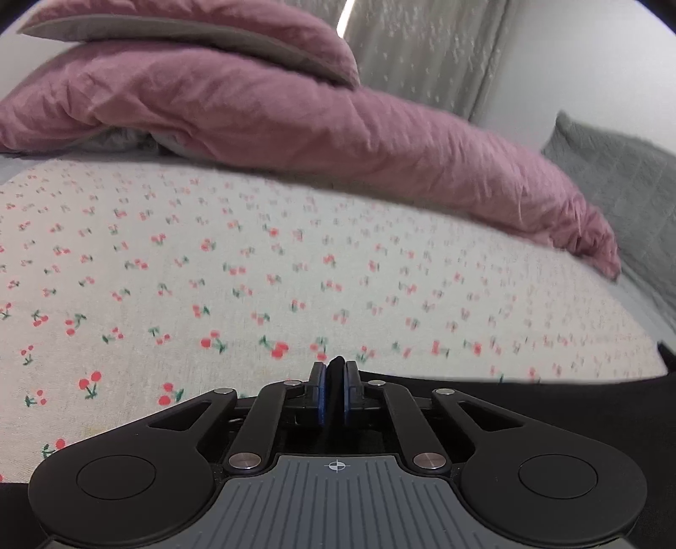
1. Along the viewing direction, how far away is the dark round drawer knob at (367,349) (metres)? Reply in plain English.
The camera can't see the dark round drawer knob from here.
2. Give the depth of the pink duvet at (295,113) relative to the camera. (in metres) Reply in plain English.
Close to 0.379 m.
3. Let me know the depth of pixel (382,332). (in metres) Reply in plain English.
Roughly 0.217 m.
4. Distance of pixel (562,229) from the lens (metres)? Reply in plain English.
Looks like 0.677 m.
